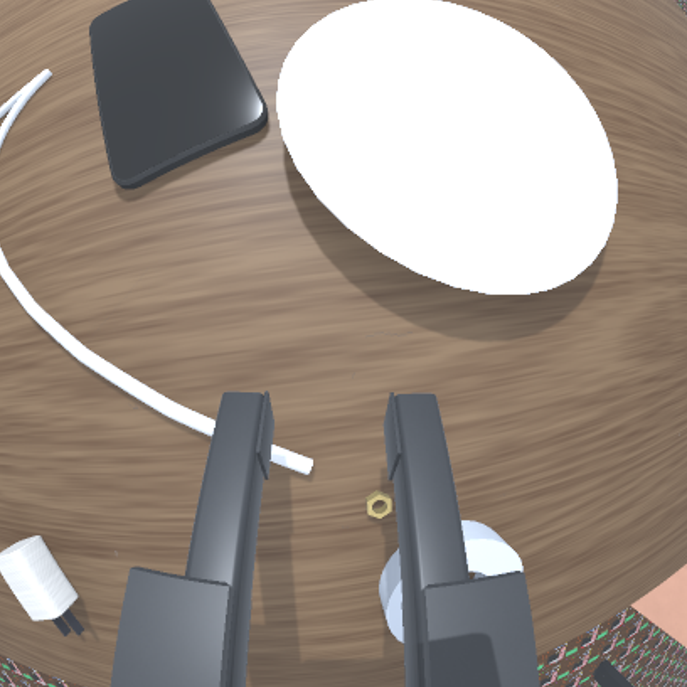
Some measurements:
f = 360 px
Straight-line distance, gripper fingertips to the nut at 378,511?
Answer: about 5.8 cm
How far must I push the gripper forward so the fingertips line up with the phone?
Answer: about 11.3 cm
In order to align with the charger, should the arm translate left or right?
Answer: left
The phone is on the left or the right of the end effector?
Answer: left
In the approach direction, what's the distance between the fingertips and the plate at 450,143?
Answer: about 9.7 cm
